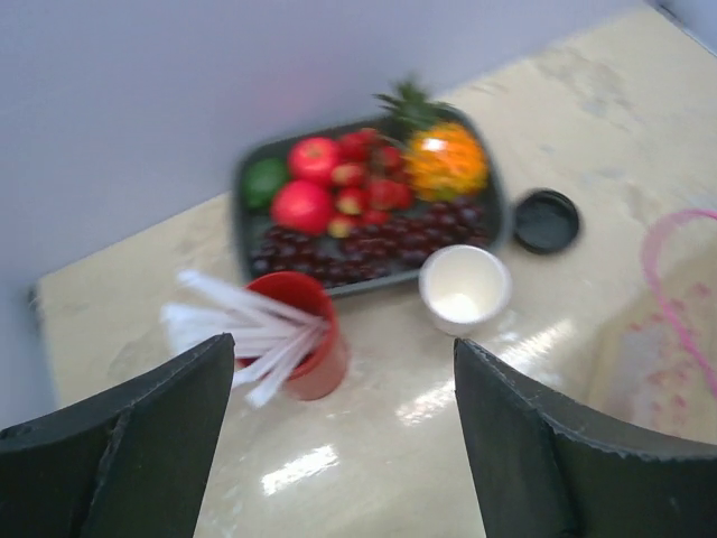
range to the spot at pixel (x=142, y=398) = 0.09 m.
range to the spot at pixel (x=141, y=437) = 0.08 m.
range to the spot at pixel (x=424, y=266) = 0.55 m.
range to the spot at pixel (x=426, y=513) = 0.47 m.
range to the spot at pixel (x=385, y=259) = 0.58 m.
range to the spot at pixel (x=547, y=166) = 0.64 m.
